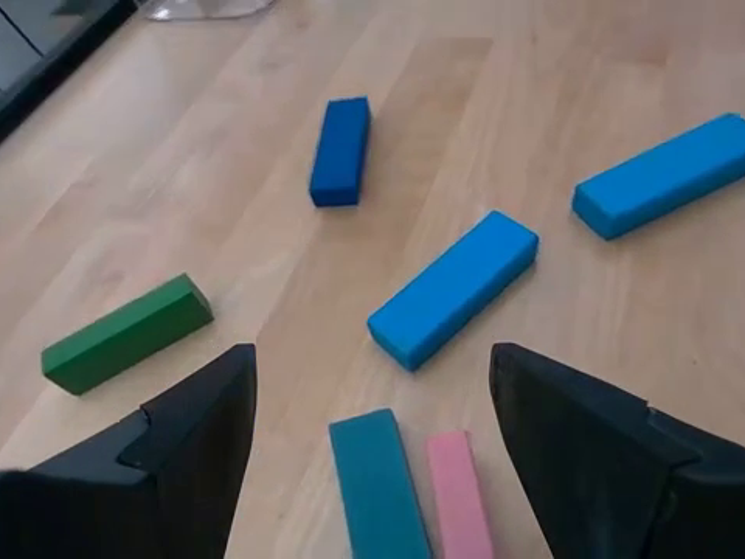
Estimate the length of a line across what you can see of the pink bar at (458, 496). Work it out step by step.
Physical size ≈ 1.3 cm
Edges: (435, 500), (479, 493)
Size in the image = √((479 - 435)² + (500 - 493)²) = 45 px
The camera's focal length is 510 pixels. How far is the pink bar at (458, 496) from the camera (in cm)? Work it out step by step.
Depth = focal length · physical size / size in the image = 510 · 1.3 / 45 = 14.7 cm
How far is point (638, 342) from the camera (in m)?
0.184
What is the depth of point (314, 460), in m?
0.190
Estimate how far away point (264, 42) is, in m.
0.382
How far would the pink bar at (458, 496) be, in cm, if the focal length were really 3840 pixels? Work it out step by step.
Depth = focal length · physical size / size in the image = 3840 · 1.3 / 45 = 110.9 cm
